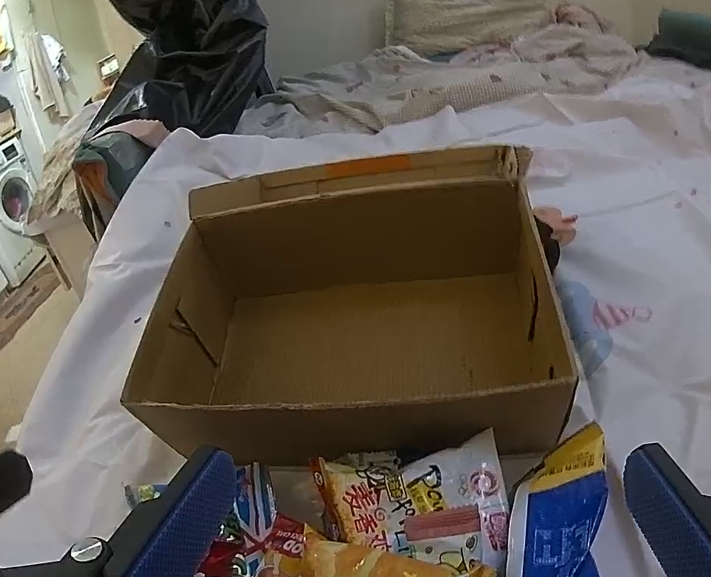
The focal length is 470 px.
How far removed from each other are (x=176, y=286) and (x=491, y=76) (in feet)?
2.758

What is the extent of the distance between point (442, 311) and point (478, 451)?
0.168 meters

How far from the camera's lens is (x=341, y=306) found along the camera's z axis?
0.424m

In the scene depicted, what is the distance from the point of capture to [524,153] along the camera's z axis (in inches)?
14.25

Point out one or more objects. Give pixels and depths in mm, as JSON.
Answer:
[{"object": "cardboard box", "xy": [358, 418], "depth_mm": 251}, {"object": "blue packet", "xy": [557, 541], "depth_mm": 182}]

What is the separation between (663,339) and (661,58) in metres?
1.153

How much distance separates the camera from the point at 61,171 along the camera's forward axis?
0.858 m

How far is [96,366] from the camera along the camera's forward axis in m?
0.473

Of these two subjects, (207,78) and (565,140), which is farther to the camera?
(207,78)

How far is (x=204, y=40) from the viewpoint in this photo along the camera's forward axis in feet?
3.104

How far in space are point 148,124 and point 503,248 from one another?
60.0 centimetres

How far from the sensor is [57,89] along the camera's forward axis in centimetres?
254.6

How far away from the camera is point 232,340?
0.426m

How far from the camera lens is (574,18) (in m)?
1.253

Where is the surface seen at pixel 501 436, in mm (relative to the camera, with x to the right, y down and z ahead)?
(86, 89, 263)

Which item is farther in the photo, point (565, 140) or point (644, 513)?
point (565, 140)

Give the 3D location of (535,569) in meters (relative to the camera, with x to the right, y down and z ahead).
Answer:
(0.078, 0.129, 0.176)

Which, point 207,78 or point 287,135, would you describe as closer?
point 207,78
